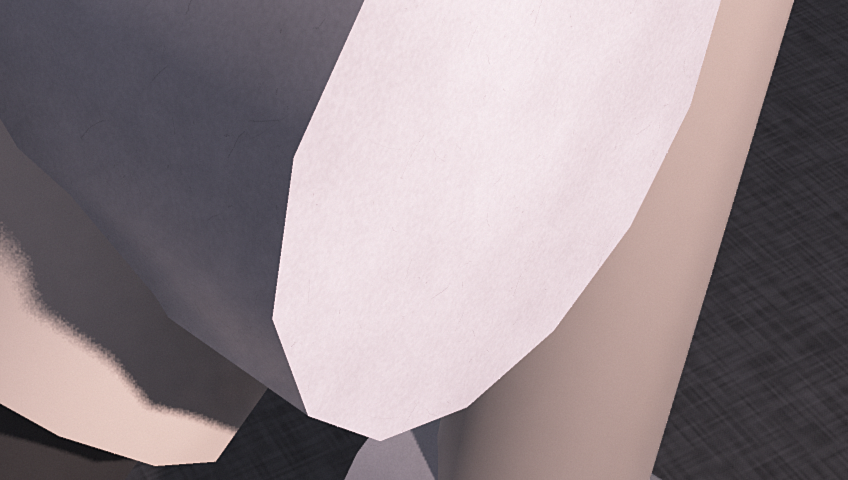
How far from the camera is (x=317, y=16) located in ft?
0.586

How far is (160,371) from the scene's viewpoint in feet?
0.750

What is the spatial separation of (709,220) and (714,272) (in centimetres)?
43.6

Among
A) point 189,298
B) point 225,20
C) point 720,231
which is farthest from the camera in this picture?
point 720,231

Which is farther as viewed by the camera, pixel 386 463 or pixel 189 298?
pixel 386 463

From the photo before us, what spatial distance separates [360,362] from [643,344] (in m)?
0.292

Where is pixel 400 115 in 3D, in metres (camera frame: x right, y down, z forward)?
(-0.003, -0.016, 0.193)

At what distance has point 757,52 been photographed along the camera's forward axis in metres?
0.442

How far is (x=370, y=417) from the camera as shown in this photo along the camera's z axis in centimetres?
22.5

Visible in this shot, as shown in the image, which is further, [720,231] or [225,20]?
[720,231]

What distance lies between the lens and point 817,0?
1.123 metres

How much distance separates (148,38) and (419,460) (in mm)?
398

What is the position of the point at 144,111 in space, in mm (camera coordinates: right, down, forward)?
(-37, -17, 195)

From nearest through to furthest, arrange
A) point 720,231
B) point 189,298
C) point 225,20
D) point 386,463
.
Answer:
point 225,20
point 189,298
point 720,231
point 386,463

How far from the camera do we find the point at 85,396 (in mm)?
224

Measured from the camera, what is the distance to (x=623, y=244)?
18.44 inches

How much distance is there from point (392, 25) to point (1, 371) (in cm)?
8.4

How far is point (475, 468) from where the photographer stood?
0.538m

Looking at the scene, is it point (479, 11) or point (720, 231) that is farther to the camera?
point (720, 231)

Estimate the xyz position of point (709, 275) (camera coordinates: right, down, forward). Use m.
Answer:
(0.097, 0.012, 0.506)

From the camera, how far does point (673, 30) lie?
24.5cm

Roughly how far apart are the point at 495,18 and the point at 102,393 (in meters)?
0.083

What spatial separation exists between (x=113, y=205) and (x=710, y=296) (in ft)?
2.350
